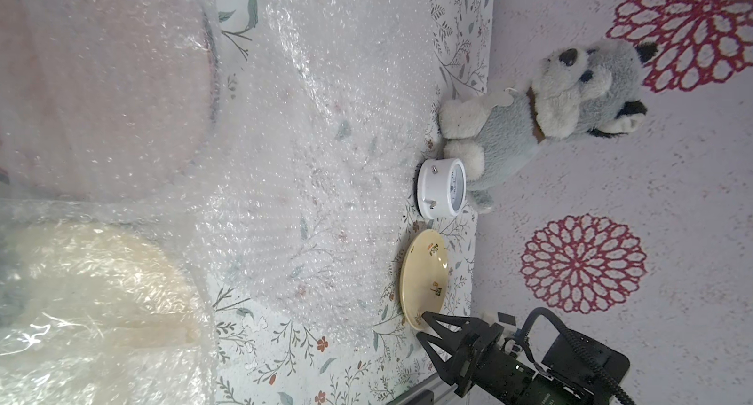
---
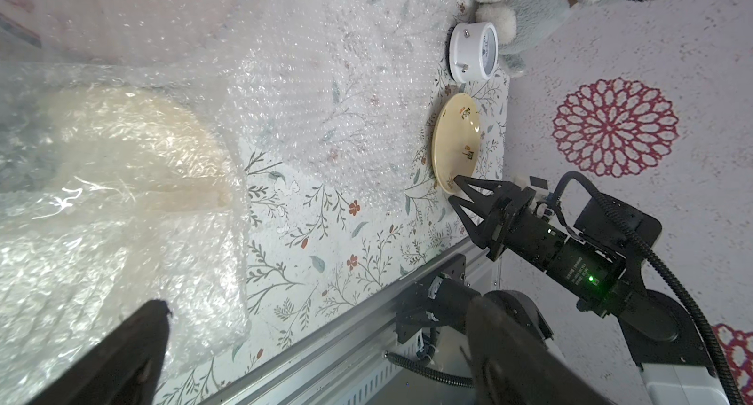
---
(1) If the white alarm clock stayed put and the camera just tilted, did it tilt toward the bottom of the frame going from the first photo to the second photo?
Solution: Yes
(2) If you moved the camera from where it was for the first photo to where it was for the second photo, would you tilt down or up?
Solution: Down
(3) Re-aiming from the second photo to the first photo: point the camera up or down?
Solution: Up
